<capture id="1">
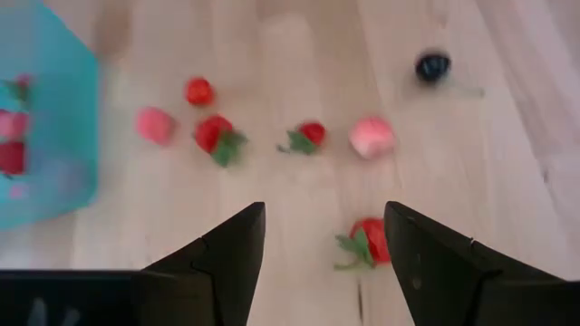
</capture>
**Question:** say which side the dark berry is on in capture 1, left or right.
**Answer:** Right.

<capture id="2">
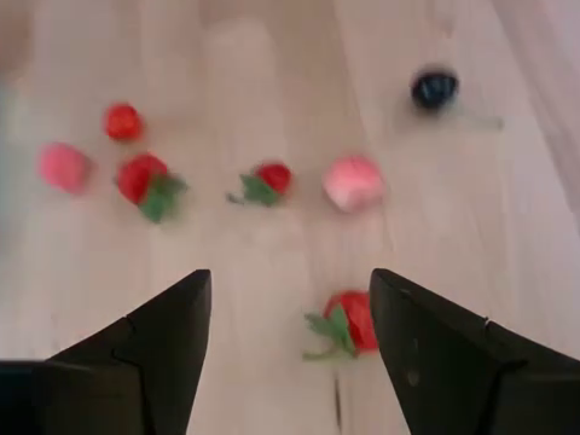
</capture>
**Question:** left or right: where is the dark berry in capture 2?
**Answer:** Right.

